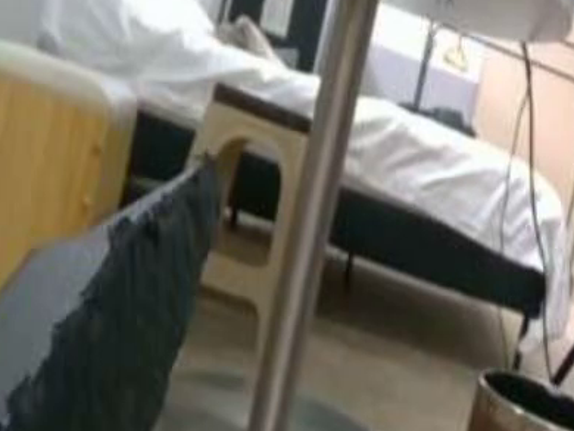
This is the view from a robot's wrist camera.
Can you measure the surface at (13, 186) to the surface at (100, 43) (centimetres)?

123 centimetres

Is the surface at (514, 266) more remote from the camera than the surface at (13, 186)?

yes

Say the depth of the surface at (427, 99). [centimetres]

477 centimetres

Where along the depth axis is the surface at (100, 43), counting from the camera (centimetres)?

223 centimetres

depth check: the surface at (429, 319) vs the surface at (396, 152), which is farther

the surface at (429, 319)

Quick one: depth of the surface at (118, 112) (centimetres)?

115 centimetres

